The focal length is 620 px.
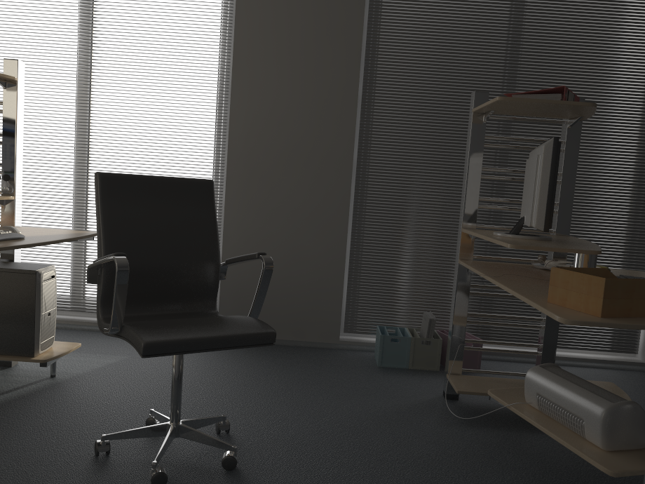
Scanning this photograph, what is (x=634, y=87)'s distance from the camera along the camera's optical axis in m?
3.97

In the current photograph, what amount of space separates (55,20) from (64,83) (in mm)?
392

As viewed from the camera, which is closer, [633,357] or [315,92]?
[315,92]

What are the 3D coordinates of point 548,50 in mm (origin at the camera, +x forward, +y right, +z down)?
(3949, 1422, -1207)

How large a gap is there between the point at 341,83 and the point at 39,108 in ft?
6.59

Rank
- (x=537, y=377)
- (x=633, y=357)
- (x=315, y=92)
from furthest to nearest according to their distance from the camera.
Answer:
(x=633, y=357)
(x=315, y=92)
(x=537, y=377)

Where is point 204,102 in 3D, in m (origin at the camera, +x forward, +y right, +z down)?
(3.97, -0.76, -0.89)

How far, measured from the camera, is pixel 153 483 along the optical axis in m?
2.08

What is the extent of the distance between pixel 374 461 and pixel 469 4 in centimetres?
287

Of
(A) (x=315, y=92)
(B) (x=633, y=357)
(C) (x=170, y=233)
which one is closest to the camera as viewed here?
(C) (x=170, y=233)

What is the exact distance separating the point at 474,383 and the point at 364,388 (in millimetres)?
575

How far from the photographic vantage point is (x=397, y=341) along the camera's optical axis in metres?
3.88

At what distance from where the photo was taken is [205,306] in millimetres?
2573

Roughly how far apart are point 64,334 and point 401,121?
2532 mm

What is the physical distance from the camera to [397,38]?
395 centimetres

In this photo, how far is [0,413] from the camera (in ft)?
8.55

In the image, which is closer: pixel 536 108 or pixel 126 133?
pixel 536 108

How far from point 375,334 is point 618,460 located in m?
2.27

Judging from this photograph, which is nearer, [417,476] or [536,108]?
[417,476]

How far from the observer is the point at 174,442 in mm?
2451

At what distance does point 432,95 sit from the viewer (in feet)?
13.1

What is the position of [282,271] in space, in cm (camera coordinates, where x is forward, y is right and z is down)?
(401, -26, 19)

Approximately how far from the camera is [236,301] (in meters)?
4.04
